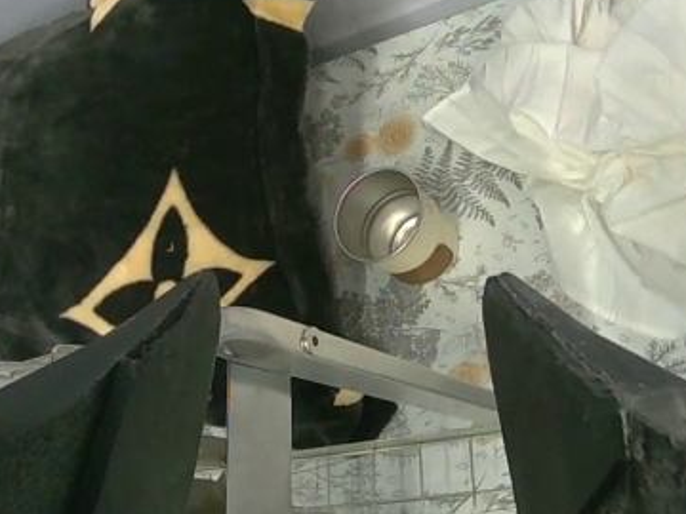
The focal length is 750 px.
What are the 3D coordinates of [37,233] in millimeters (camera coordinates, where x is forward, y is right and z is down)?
(544, -222, -18)

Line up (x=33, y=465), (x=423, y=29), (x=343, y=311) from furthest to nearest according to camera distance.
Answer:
(x=423, y=29), (x=343, y=311), (x=33, y=465)

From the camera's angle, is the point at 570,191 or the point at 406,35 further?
the point at 406,35

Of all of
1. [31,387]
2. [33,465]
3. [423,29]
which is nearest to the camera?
[33,465]

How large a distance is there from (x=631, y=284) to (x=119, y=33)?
416 millimetres

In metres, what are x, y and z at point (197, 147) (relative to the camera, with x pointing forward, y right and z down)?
(0.548, -0.107, -0.081)

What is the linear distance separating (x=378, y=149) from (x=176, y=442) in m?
0.60

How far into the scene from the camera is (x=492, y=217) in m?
0.61

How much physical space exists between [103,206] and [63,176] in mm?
39

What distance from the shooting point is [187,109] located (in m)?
0.55

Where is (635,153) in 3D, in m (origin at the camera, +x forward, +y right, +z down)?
(0.484, 0.193, -0.069)

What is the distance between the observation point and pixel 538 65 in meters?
0.57

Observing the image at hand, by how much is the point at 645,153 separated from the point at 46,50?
45.1 centimetres

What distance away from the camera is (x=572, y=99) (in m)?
0.53

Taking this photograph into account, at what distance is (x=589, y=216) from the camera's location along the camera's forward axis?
0.55 meters

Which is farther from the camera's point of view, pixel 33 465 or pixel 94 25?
pixel 94 25

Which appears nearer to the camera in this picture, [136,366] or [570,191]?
[136,366]

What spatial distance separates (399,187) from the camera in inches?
23.72

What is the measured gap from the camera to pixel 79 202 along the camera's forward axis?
1.761 feet

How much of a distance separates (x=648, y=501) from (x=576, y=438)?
2.2 centimetres

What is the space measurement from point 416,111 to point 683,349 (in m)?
0.31

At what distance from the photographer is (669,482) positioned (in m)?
0.07

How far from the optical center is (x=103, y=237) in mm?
535
